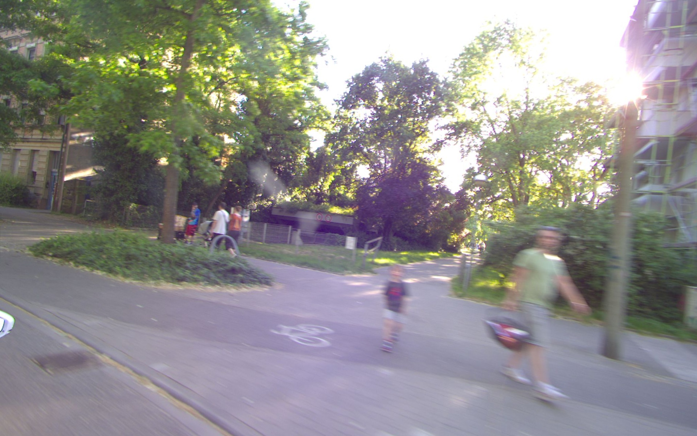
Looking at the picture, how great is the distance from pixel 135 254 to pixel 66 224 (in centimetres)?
1217

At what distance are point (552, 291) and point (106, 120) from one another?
34.7 feet

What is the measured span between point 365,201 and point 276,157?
9.10m

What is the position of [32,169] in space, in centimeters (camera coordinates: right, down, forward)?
(-2050, -361, 2310)

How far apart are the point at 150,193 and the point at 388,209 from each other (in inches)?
561

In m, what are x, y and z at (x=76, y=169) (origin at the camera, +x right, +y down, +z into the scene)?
(-16.52, -3.36, 21.65)

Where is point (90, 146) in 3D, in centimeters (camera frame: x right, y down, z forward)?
(-1606, -484, 2216)

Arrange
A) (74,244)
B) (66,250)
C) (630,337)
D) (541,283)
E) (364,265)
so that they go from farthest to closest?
1. (364,265)
2. (74,244)
3. (66,250)
4. (630,337)
5. (541,283)

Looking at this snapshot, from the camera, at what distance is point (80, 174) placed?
2183cm

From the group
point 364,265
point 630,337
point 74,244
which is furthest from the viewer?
point 364,265

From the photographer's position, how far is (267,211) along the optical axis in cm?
2996

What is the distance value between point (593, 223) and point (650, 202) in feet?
22.6

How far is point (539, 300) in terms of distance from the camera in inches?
162

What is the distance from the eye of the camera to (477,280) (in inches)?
517

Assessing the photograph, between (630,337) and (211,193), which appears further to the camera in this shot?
(211,193)

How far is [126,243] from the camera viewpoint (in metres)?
8.89

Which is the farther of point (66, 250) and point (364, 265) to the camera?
point (364, 265)

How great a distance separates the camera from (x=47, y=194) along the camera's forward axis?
2182 centimetres

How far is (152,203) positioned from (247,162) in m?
6.76

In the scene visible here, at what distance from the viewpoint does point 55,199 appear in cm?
2115

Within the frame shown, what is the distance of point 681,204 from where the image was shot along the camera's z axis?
13498mm

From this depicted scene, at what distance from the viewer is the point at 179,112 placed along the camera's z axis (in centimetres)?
868

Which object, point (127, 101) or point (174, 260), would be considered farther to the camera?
point (127, 101)
